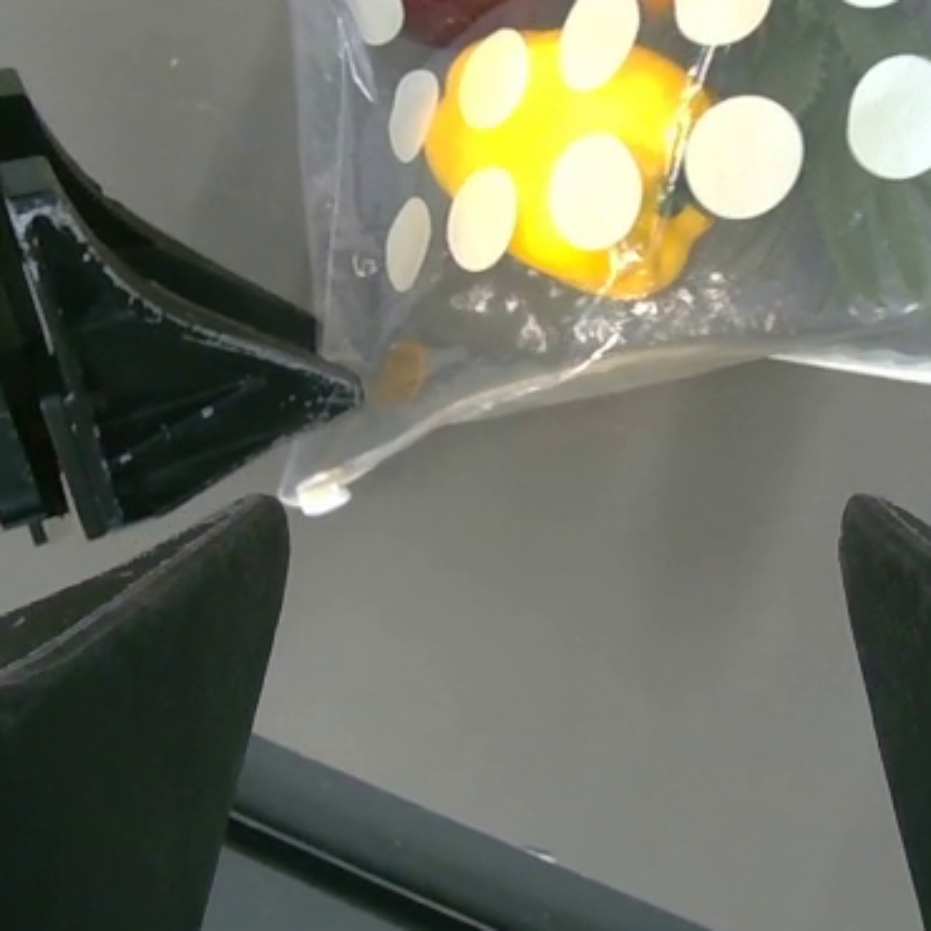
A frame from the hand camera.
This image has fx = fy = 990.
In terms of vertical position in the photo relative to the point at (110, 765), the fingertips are further up.
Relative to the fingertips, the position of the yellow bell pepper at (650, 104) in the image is higher.
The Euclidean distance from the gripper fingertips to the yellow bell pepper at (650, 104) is 13.5 cm.
